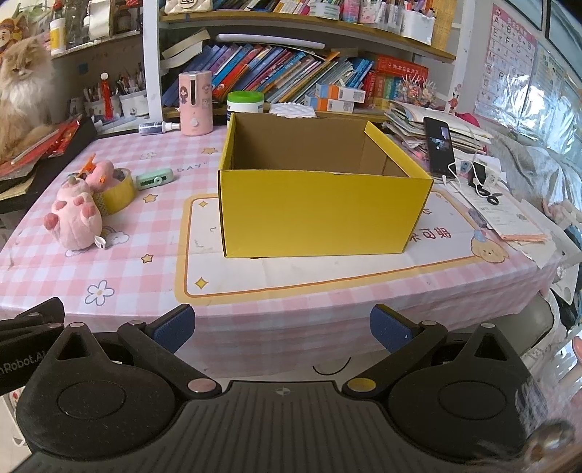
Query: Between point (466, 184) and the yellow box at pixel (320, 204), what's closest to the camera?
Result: yellow box at pixel (320, 204)
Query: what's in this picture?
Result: A robot gripper's black fingers face a table with a pink checked cloth, holding an open yellow box, plush toys and stacks of papers, with a shelf of books behind.
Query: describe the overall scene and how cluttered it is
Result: It's a cluttered indoor workspace with a cloth-covered table in the middle and packed bookshelves behind it. The middle of the table is taken up by an open box, with soft toys to the left and piles of papers and a dark phone-like device to the right. Clear plastic sheeting hangs along the right side, and the black gripper fingers fill the foreground.
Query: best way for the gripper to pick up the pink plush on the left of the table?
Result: gentle squeeze around its body
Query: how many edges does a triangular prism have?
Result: 9
